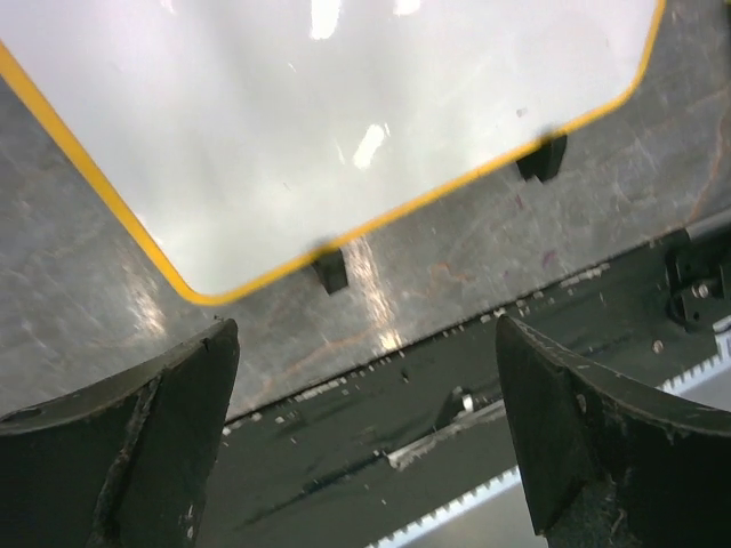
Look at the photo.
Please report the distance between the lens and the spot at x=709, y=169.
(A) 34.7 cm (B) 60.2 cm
(A) 34.7 cm

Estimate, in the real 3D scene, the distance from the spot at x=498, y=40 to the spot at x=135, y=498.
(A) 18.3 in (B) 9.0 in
(B) 9.0 in

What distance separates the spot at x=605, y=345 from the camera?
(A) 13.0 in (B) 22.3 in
(A) 13.0 in

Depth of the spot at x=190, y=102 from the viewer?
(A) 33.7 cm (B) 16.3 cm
(B) 16.3 cm

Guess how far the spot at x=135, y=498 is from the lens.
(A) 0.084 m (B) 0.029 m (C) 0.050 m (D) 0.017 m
(A) 0.084 m

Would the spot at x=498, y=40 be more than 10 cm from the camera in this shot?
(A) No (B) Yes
(B) Yes

